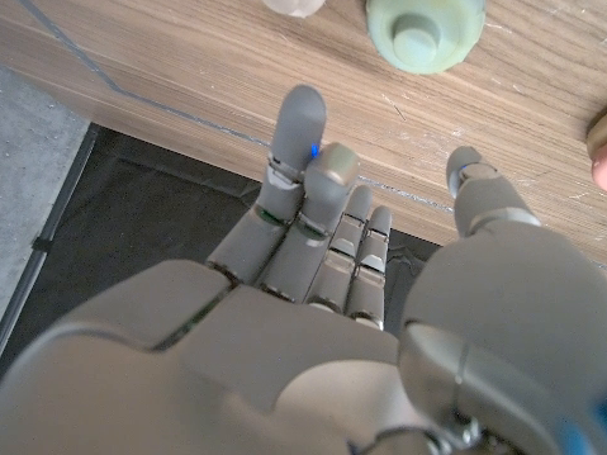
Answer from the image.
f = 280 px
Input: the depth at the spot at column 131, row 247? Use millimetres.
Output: 695 millimetres.
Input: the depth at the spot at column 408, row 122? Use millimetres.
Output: 260 millimetres.
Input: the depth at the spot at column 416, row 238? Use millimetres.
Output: 678 millimetres.
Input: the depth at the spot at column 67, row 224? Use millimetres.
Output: 714 millimetres.
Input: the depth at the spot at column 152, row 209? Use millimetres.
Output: 704 millimetres.
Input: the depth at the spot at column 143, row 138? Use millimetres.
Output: 679 millimetres.
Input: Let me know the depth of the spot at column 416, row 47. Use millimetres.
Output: 151 millimetres.
